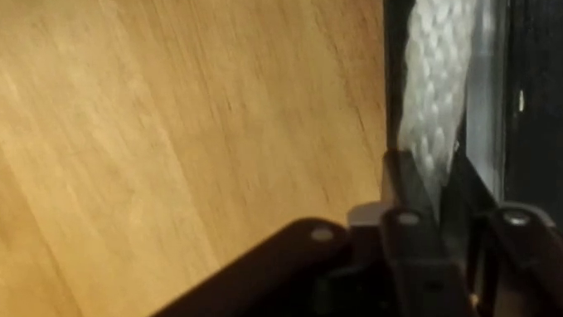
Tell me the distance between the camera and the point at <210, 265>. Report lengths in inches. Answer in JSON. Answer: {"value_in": 12}
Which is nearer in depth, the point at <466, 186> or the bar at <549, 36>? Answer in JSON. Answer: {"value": "point at <466, 186>"}
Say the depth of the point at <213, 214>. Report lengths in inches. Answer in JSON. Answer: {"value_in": 12}
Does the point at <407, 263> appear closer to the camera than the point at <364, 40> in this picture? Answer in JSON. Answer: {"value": true}
